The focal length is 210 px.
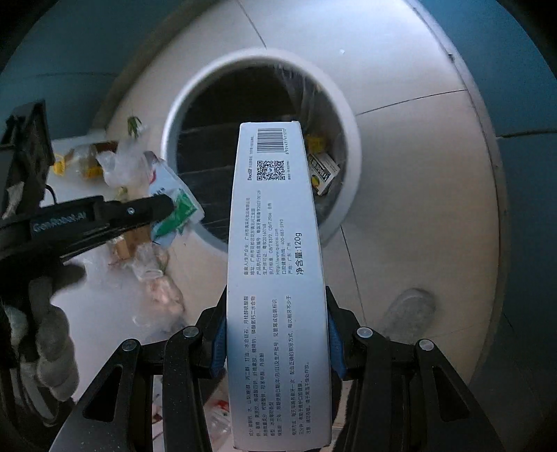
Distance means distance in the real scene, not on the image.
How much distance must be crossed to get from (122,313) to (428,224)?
1.073m

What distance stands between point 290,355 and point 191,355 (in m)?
0.043

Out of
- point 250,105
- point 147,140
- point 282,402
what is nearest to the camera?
point 282,402

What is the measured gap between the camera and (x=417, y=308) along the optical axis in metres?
0.409

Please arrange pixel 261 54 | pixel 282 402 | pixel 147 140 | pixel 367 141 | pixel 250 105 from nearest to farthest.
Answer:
pixel 282 402, pixel 261 54, pixel 250 105, pixel 367 141, pixel 147 140

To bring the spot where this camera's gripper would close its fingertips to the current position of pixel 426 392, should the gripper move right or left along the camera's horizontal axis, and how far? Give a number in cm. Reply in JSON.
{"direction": "right", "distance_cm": 4.7}

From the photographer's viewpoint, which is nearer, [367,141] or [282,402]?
[282,402]

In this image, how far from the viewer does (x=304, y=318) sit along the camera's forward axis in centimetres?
9.4

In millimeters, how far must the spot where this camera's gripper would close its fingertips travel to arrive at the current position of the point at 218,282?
590

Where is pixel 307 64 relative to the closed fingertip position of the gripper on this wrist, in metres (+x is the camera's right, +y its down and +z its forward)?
(0.027, -0.198, 0.029)

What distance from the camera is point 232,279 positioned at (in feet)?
0.333

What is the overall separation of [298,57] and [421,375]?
0.821 ft

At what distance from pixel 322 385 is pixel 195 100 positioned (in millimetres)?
307

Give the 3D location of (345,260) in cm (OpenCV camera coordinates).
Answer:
(15.4, 6.1, 47.8)

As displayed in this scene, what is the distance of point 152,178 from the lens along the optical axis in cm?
17.3

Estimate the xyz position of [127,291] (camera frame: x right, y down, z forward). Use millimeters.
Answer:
(-643, 245, 744)

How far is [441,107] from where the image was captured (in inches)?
11.11

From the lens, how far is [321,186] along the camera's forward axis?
0.368 metres

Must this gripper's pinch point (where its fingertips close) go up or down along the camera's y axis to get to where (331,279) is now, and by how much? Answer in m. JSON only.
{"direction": "down", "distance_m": 0.072}

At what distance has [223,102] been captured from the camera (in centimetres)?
25.1

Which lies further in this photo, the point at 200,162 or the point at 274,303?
the point at 200,162

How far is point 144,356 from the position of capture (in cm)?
6.4

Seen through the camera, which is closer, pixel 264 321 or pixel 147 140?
pixel 264 321

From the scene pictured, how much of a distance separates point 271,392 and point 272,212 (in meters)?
0.091

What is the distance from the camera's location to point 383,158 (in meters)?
0.375

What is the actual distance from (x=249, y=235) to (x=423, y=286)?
0.482 m

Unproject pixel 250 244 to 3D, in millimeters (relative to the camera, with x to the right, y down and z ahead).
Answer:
(-14, 5, 109)
